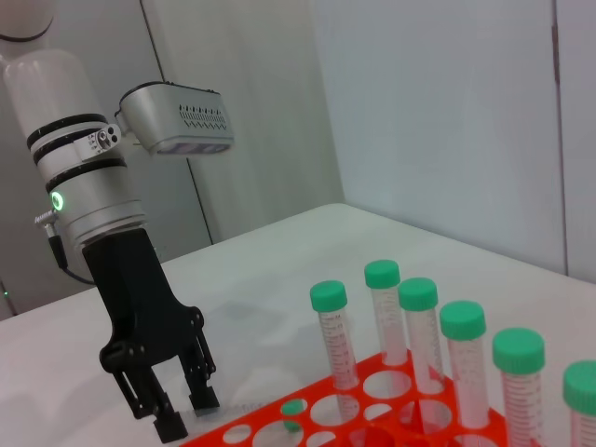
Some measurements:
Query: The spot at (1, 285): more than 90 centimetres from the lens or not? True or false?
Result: True.
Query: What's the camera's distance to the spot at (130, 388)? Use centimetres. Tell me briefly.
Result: The range from the camera to the spot at (130, 388) is 40.1 centimetres.
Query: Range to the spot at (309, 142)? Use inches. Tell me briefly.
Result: The spot at (309, 142) is at a depth of 50.6 inches.
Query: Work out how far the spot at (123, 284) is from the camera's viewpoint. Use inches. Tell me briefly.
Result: In camera coordinates, the spot at (123, 284) has a depth of 15.4 inches.
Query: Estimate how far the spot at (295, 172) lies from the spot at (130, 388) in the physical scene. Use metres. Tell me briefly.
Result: The straight-line distance between the spot at (130, 388) and the spot at (295, 172) is 1.037 metres.
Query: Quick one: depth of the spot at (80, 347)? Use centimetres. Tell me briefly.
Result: The depth of the spot at (80, 347) is 61.6 centimetres.
